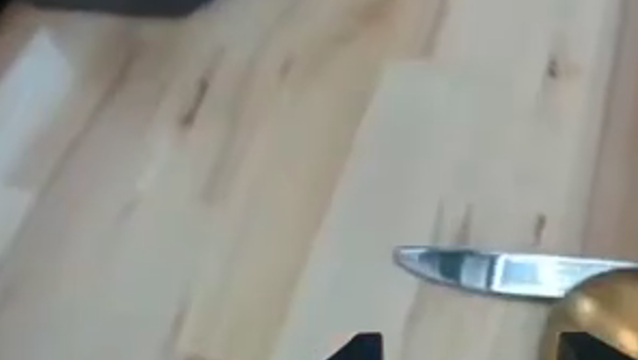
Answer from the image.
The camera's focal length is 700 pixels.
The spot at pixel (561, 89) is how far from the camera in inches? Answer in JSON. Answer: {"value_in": 10.7}
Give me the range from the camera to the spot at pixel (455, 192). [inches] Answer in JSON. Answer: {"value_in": 10.2}
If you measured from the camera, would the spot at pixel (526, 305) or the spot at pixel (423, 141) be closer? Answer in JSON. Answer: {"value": "spot at pixel (526, 305)"}
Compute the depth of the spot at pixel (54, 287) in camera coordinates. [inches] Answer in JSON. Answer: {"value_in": 11.3}
